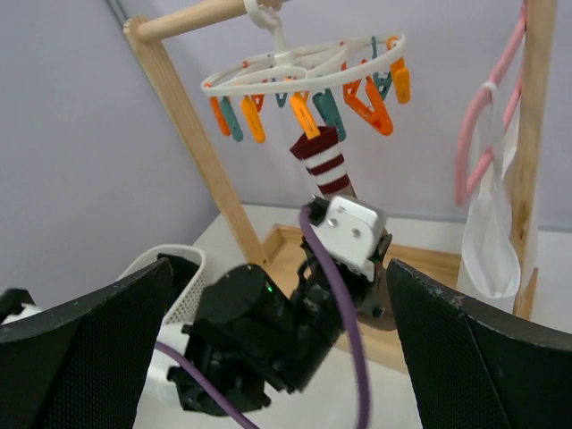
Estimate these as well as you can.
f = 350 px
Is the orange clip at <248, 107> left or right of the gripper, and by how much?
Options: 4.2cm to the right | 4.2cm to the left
4.2cm to the left
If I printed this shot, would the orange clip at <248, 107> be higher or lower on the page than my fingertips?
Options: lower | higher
higher
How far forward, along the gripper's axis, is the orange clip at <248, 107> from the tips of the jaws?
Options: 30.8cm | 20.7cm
30.8cm
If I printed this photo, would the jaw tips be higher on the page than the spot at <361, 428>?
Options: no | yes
yes
